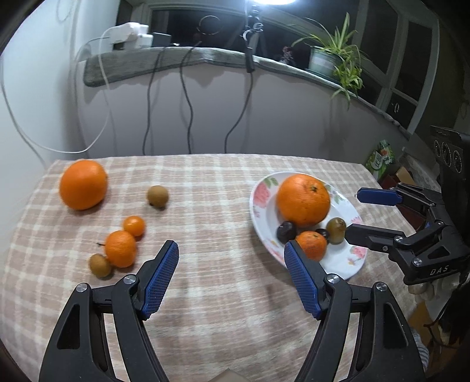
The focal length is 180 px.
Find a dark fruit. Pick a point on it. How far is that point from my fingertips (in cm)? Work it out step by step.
Where the fingertips would meet: pixel (231, 242), depth ≈ 13.1 cm
Dark fruit: pixel (286, 232), depth ≈ 20.0 cm
Forward = object depth - fingertip depth = 20.0 - 13.1 = 6.9 cm
Right of the fingertips ≈ 6.4 cm
Down from the fingertips ≈ 0.8 cm
Total distance = sqrt(forward^2 + right^2 + down^2) = sqrt(6.9^2 + 6.4^2 + 0.8^2) = 9.4 cm
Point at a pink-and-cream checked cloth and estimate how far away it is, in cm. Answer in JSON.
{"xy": [232, 309], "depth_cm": 14.7}
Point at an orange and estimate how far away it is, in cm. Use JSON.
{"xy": [84, 182], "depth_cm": 16.6}
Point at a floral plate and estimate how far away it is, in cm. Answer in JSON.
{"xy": [343, 259], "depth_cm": 18.7}
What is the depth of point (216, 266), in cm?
18.1
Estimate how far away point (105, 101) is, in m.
0.331
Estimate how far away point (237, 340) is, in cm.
12.4
